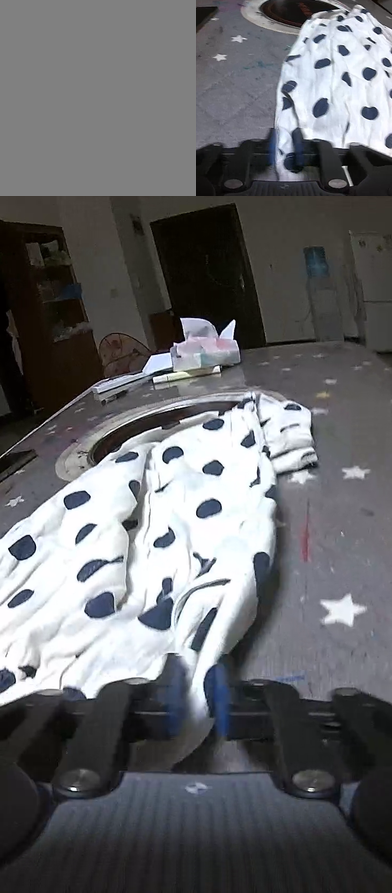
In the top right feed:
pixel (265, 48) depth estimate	27.8 cm
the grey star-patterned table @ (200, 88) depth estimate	20.5 cm
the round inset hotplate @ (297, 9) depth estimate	42.2 cm
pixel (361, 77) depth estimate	20.8 cm
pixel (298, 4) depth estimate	45.3 cm
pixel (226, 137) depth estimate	16.7 cm
